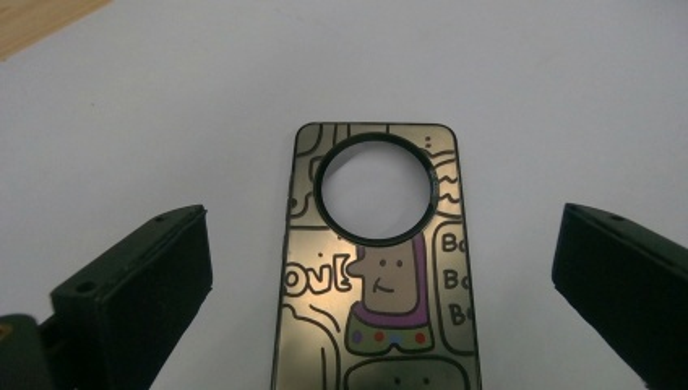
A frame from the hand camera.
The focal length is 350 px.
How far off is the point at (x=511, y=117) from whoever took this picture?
0.182 metres
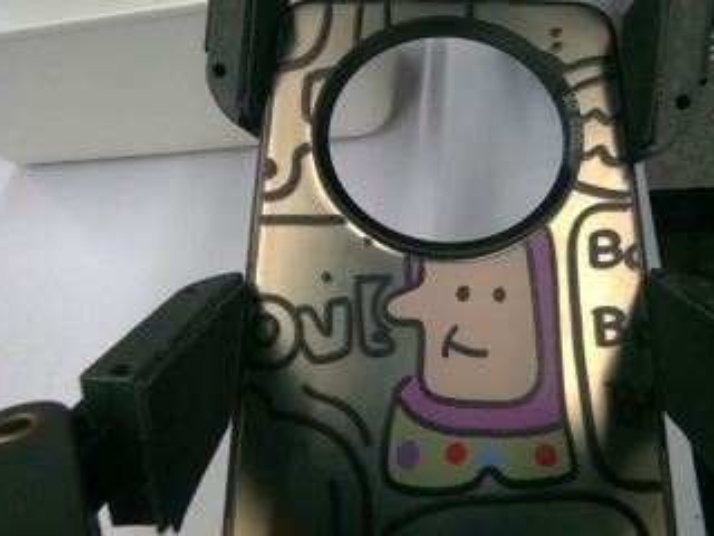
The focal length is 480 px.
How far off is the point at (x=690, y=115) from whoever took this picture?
0.086 metres
